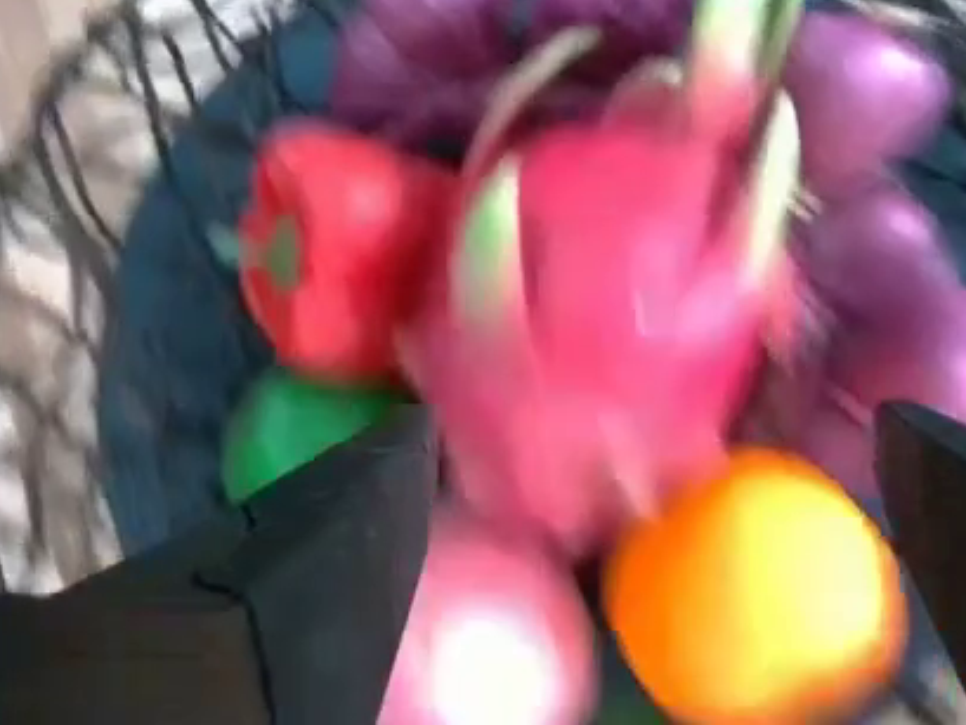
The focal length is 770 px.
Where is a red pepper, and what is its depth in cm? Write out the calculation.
Position in the image: (338, 227)
Edges: (291, 367), (367, 138)
Apparent size = sqrt((367 - 291)^2 + (367 - 138)^2) = 241 px
Physical size: about 6.8 cm
Depth = focal length * physical size / apparent size = 770 * 6.8 / 241 = 21.7 cm
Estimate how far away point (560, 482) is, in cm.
16.9
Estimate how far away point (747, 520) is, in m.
0.181
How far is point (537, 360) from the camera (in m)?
0.162
